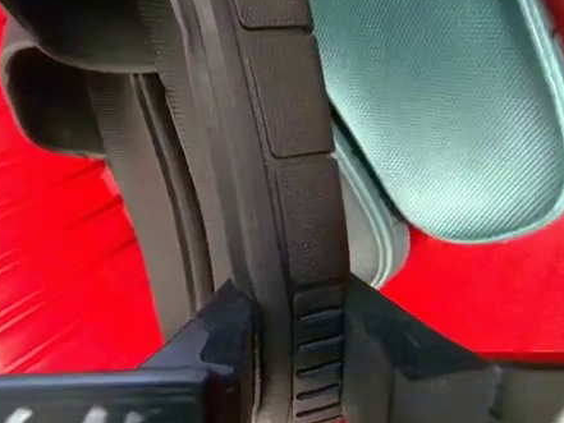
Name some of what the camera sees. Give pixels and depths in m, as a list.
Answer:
- black slide [273, 137]: 0.082 m

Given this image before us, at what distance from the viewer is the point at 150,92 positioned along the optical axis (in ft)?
0.562

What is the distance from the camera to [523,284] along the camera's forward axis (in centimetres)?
20.6

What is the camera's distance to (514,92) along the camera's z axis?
153 mm

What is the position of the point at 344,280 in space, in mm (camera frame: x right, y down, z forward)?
(13, 15, 90)

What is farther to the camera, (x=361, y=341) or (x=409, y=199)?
(x=409, y=199)

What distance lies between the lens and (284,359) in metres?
0.088

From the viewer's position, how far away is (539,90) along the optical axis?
0.149 metres

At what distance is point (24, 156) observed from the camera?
280mm

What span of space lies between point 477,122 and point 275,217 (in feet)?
0.380

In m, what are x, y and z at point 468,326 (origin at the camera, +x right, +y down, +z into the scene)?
(0.104, 0.064, 0.235)

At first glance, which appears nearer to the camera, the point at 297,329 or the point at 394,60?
the point at 297,329

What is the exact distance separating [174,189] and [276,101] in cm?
11.6

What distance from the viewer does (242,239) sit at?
0.085 meters

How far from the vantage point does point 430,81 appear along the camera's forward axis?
16.8 centimetres

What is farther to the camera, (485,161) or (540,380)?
(485,161)

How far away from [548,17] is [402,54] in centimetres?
4.8
